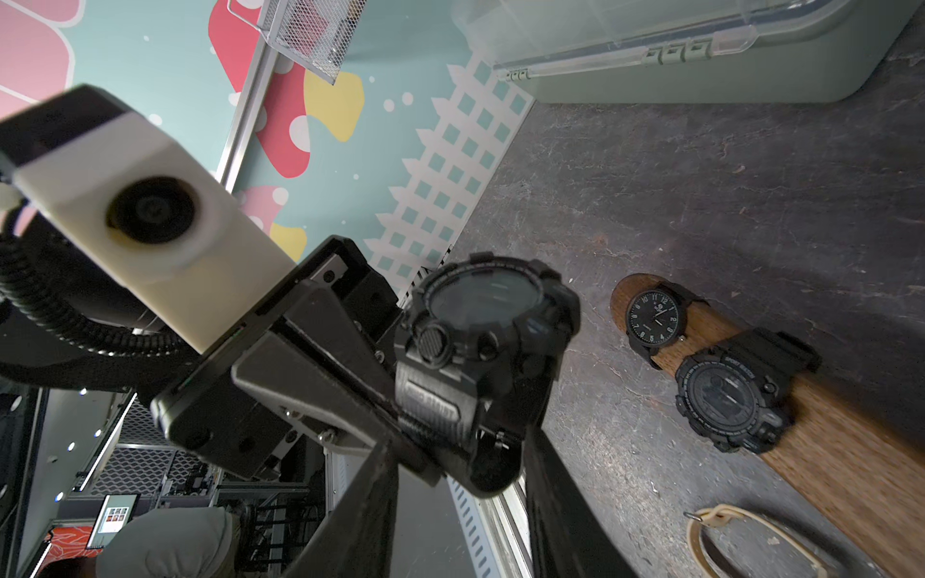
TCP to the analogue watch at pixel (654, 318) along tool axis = 14 cm
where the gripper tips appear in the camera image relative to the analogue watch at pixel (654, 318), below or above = below
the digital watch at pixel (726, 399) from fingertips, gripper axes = right: 15 cm, down: 5 cm, forward: 8 cm
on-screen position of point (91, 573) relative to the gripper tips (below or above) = below
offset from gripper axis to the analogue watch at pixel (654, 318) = right: 14 cm, down: 4 cm
